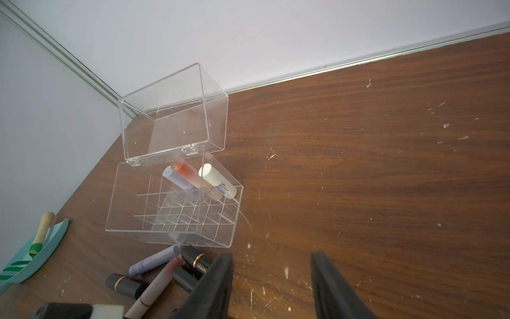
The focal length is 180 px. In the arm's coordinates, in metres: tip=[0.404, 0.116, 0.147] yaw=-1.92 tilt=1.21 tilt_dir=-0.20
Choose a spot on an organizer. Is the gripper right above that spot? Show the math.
Organizer: pixel (170, 219)
Where the gripper would land: (311, 293)
Gap right in the picture ~ -0.233 m
Gap up in the picture ~ 0.110 m
Picture right, in the arm's axes = (cos(yaw), sin(yaw)) = (cos(-1.92), sin(-1.92)) = (-0.342, -0.940)
Picture up, in the arm's axes = (-sin(yaw), cos(yaw)) = (0.940, -0.342)
Move = gap right * picture right + gap up * picture up = -0.233 * (-0.342, -0.940) + 0.110 * (0.940, -0.342) = (0.183, 0.181) m
Goal = tip + move = (0.404, 0.116) + (0.183, 0.181) = (0.587, 0.297) m
Distance to move = sqrt(0.183**2 + 0.181**2) = 0.257 m
Lined up (within 0.02 m)? 0.257 >= 0.02, so no
